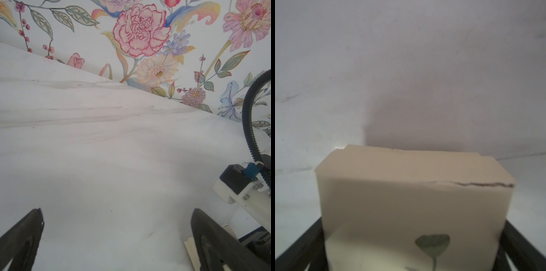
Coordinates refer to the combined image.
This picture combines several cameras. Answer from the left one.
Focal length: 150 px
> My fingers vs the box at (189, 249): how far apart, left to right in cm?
12.1 cm to the right.
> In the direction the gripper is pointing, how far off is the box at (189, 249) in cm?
8.1 cm.
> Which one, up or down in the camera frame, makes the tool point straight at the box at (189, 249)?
Down.
